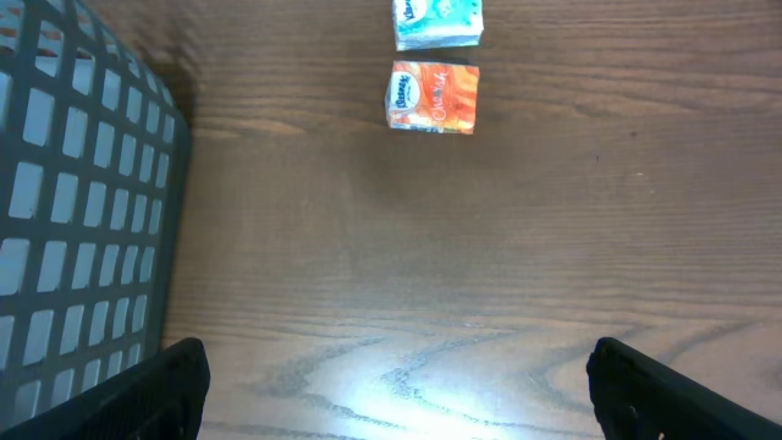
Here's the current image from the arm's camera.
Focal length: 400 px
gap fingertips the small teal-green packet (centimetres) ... 31.2
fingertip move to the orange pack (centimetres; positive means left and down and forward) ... -3.2, -2.7, +27.3
